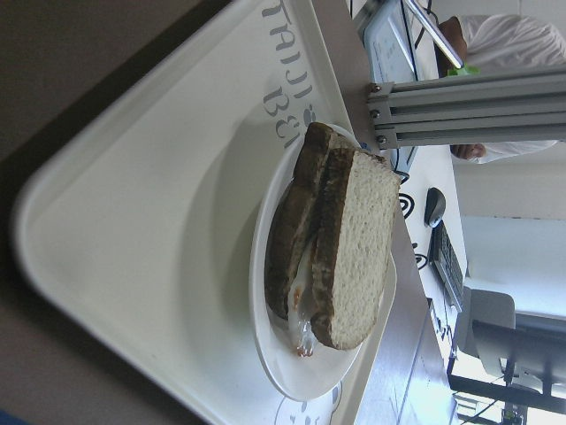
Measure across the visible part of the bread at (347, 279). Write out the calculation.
Actual size ≈ 13.4 cm
Opposite edges: (338, 348), (366, 153)
Size in the image = sqrt((366 - 338)^2 + (348 - 153)^2) = 197 px
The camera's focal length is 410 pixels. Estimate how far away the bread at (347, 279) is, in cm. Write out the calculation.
Distance = focal length * actual size / size in the image = 410 * 13.4 / 197 = 27.9 cm
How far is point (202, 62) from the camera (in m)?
0.23
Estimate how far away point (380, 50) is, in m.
0.65
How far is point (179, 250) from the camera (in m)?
0.22
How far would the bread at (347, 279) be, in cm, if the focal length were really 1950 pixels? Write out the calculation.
Distance = focal length * actual size / size in the image = 1950 * 13.4 / 197 = 132.6 cm
